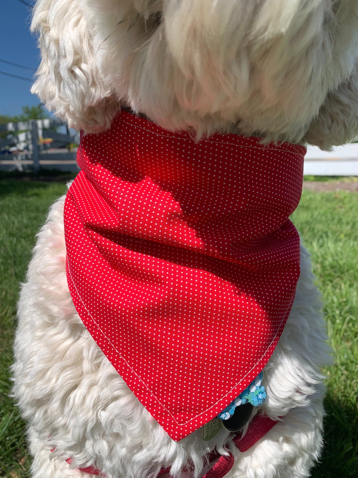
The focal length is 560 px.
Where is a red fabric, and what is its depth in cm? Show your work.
Pixel: (183, 260)
Edges: (176, 133), (193, 430)
Span in the image = √((193 - 176)² + (430 - 133)²) = 297 px
True span ≈ 21.9 cm
Distance from the camera = focal length × true span / span in the image = 560 × 21.9 / 297 = 41.3 cm
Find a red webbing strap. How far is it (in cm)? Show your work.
Pixel: (254, 432)
Edges: (237, 447), (270, 418)
Span in the image = √((270 - 237)² + (447 - 418)²) = 44 px
True span ≈ 3.4 cm
Distance from the camera = focal length × true span / span in the image = 560 × 3.4 / 44 = 43.3 cm
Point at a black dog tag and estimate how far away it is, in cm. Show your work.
Pixel: (237, 418)
Edges: (225, 429), (252, 405)
Span in the image = √((252 - 225)² + (429 - 405)²) = 36 px
True span ≈ 2.7 cm
Distance from the camera = focal length × true span / span in the image = 560 × 2.7 / 36 = 42.0 cm
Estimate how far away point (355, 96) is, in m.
0.40
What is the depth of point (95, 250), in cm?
42.3
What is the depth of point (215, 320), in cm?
41.3
